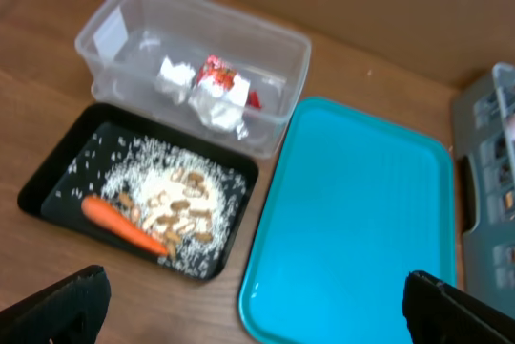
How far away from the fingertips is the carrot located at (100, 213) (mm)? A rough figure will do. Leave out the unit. 361
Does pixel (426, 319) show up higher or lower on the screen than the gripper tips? lower
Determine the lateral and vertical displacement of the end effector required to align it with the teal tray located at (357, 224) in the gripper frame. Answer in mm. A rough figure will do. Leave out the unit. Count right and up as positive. [156, -215]
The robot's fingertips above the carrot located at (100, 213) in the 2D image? no
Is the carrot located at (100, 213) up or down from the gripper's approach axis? down
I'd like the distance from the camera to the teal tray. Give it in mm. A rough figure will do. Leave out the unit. 488
